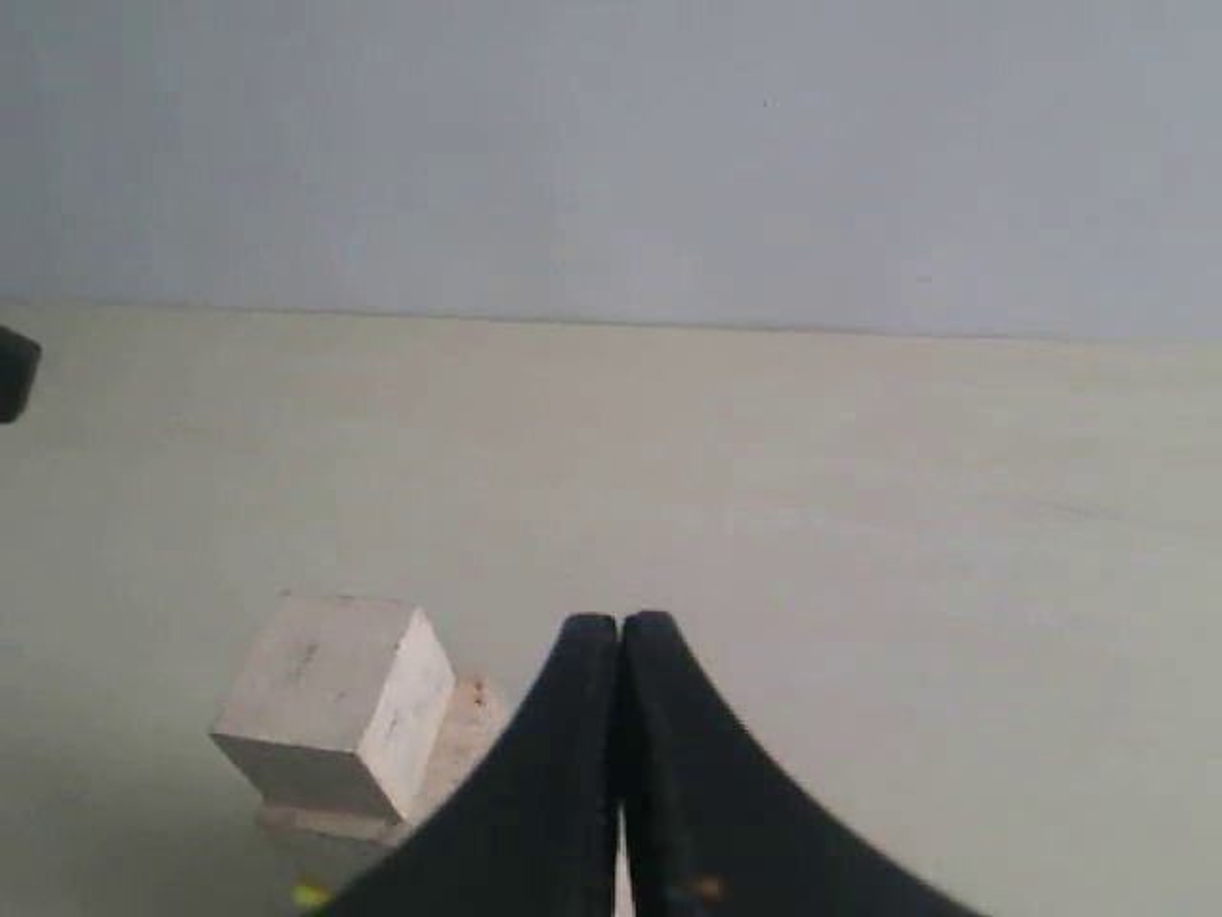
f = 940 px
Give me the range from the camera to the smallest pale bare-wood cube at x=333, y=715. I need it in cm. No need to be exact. about 21 cm
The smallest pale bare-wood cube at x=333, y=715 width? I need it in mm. about 50 mm
